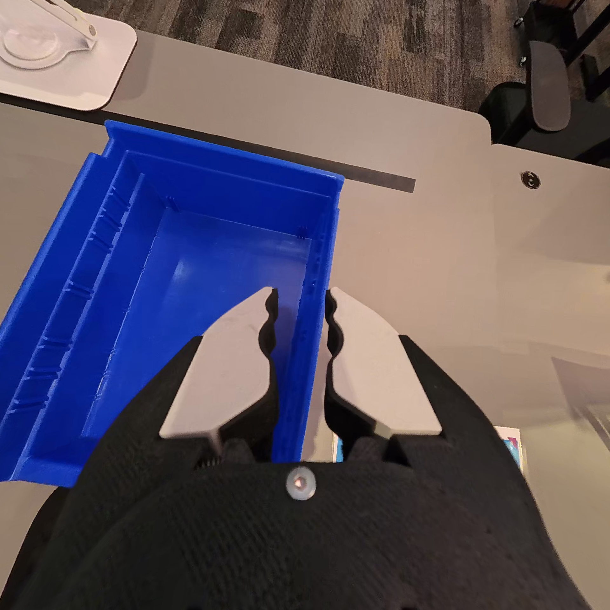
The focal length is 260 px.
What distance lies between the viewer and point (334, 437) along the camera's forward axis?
273mm

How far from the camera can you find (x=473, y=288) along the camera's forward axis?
33.7 centimetres

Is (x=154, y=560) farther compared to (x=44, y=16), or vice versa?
(x=44, y=16)

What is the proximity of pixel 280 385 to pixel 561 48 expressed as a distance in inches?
97.93

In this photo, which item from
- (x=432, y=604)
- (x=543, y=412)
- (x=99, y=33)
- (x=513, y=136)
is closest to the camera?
(x=432, y=604)

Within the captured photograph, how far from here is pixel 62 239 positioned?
0.20 m

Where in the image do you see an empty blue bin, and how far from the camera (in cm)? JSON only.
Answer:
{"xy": [211, 185], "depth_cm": 26.4}

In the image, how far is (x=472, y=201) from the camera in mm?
372

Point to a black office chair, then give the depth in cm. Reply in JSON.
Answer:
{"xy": [545, 92], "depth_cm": 57.1}

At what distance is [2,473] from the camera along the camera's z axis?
0.18 m

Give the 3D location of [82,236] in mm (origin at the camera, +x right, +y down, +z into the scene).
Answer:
(-185, -56, 212)

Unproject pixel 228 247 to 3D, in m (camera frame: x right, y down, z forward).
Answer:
(-0.093, -0.069, 0.310)

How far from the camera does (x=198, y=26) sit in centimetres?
136.0

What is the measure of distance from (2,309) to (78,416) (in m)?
0.15

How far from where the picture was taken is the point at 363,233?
339 millimetres

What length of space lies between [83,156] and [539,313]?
653 mm

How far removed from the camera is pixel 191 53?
0.38m

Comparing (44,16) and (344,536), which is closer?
(344,536)

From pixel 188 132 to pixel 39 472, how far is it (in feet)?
1.29

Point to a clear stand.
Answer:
(59, 50)

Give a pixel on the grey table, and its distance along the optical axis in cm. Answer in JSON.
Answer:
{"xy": [429, 264], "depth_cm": 33.9}

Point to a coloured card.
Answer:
[511, 445]
